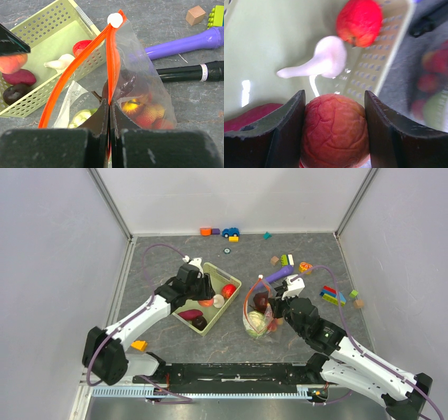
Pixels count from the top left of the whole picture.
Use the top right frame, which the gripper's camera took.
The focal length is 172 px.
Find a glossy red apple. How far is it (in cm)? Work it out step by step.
Position in the image: (359, 20)
Endpoints: (340, 11), (379, 31)
Apparent size = √((379 − 340)² + (31 − 11)²) = 44 px
True size ≈ 5.9 cm
Distance = focal length × true size / apparent size = 172 × 5.9 / 44 = 23.1 cm
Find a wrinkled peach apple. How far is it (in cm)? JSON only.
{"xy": [334, 136], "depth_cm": 10.0}
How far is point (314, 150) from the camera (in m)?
0.100
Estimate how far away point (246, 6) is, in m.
0.228
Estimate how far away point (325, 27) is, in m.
0.266
